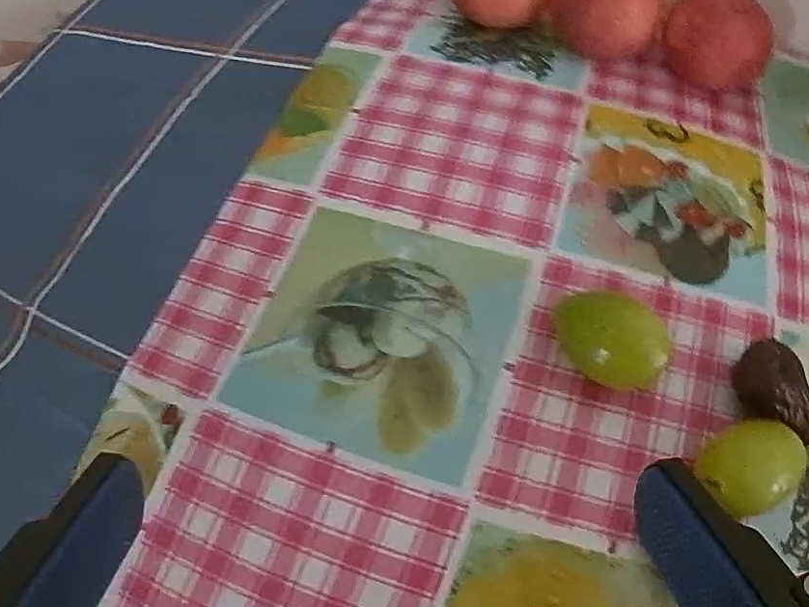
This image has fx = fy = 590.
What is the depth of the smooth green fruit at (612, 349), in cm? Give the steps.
Physical size ≈ 4.0 cm
Edges: (612, 290), (612, 388)
Apparent size = 388 - 290 = 98 px
Depth = focal length * physical size / apparent size = 590 * 4.0 / 98 = 24.1 cm
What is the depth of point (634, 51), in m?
0.342
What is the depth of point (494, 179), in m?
0.305
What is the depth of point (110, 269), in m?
0.300
